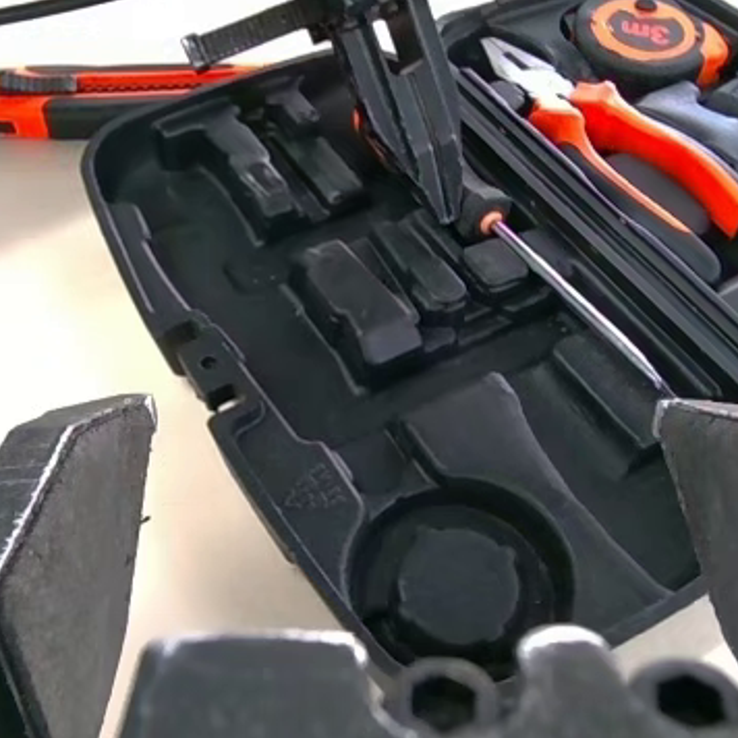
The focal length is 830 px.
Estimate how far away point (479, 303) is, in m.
0.267
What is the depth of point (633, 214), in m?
0.279
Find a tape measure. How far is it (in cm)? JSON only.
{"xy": [637, 38], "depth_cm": 33.3}
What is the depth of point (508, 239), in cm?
27.3
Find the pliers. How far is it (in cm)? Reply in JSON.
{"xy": [585, 117], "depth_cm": 31.2}
